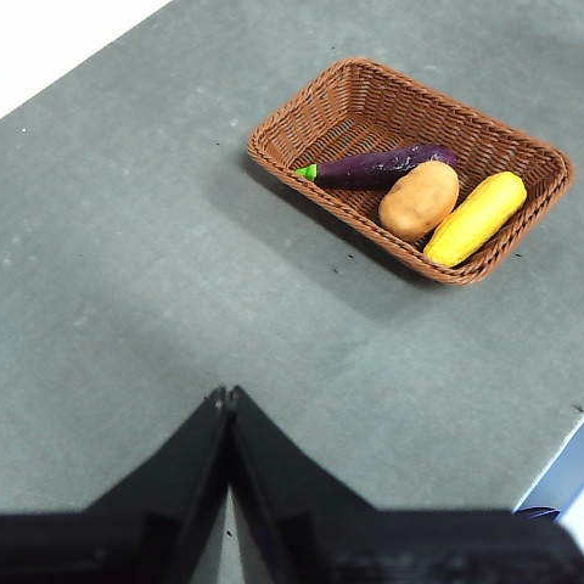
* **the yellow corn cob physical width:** 0.042 metres.
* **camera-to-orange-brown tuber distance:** 0.544 metres.
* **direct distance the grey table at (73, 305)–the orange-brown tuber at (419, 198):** 0.381 metres.
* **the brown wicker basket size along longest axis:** 0.293 metres.
